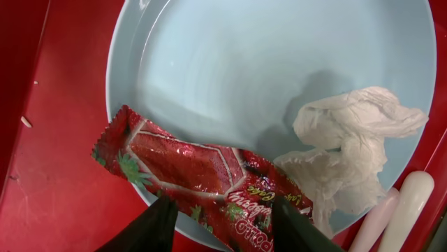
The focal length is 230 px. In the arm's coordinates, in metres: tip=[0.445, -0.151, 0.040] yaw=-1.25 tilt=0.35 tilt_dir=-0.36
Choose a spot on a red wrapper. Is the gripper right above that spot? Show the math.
Red wrapper: at (203, 168)
Going straight down, the gripper lands at: (215, 190)
Gap right in the picture ≈ -0.005 m
Gap up in the picture ≈ 0.011 m
Picture right, in the arm's axes = (cos(yaw), sin(yaw)) = (cos(-1.25), sin(-1.25)) = (0.315, -0.949)
Picture up, in the arm's axes = (-sin(yaw), cos(yaw)) = (0.949, 0.315)
Move = gap right × picture right + gap up × picture up = -0.005 × (0.315, -0.949) + 0.011 × (0.949, 0.315) = (0.009, 0.008) m
Goal = tip + move = (0.445, -0.151) + (0.009, 0.008) = (0.454, -0.143) m
Length of the move = √(0.009² + 0.008²) = 0.012 m
Lined up (within 0.02 m)? 0.012 < 0.02, so yes
